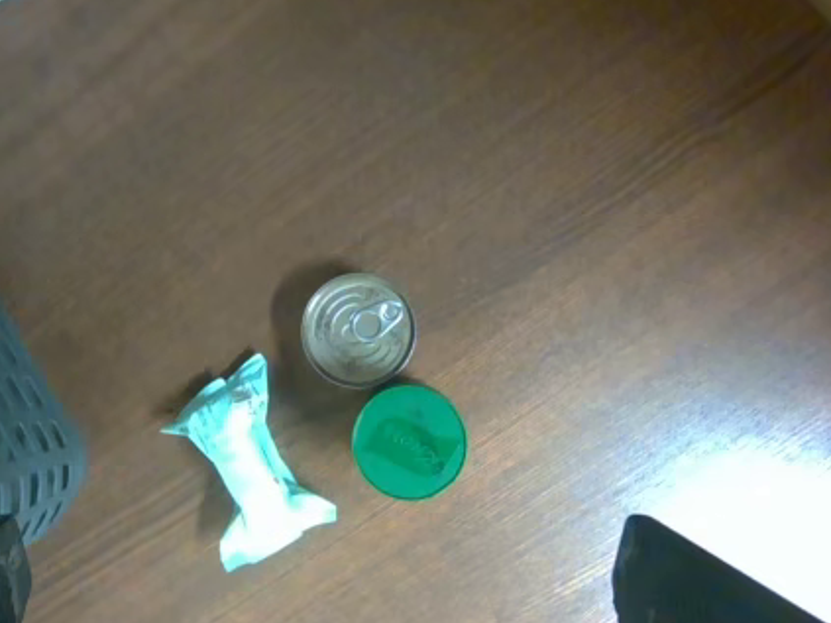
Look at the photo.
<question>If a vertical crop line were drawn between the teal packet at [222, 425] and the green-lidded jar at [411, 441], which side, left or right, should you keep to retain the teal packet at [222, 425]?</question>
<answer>Left</answer>
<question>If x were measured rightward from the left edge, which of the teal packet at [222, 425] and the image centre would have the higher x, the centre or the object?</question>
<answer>The centre</answer>
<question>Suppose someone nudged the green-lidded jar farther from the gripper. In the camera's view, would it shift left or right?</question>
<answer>Right</answer>
